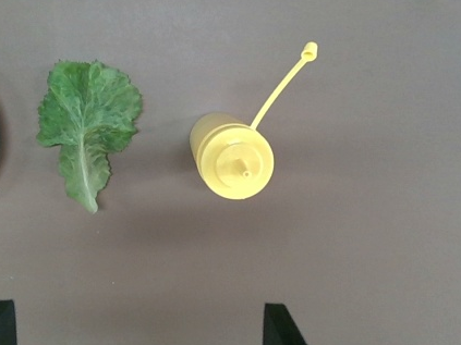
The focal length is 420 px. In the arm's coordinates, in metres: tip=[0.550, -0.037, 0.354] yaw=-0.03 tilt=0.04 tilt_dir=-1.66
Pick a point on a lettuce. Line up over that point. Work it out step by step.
Lettuce: at (87, 121)
Going straight down, the gripper lands at: (160, 164)
Offset right in the image ≈ -0.083 m
Offset up in the image ≈ 0.056 m
Image right, in the arm's axes = (cos(yaw), sin(yaw)) = (cos(-0.03), sin(-0.03)) = (1.000, -0.030)
Image up, in the arm's axes = (-sin(yaw), cos(yaw)) = (0.030, 1.000)
Move = offset right × image right + offset up × image up = -0.083 × (1.000, -0.030) + 0.056 × (0.030, 1.000) = (-0.081, 0.058) m
Target = tip + move = (0.550, -0.037) + (-0.081, 0.058) = (0.469, 0.021) m
Length of the move = √((-0.081)² + 0.058²) = 0.100 m
Lined up already (within 0.02 m)? 0.100 ≥ 0.02, so no
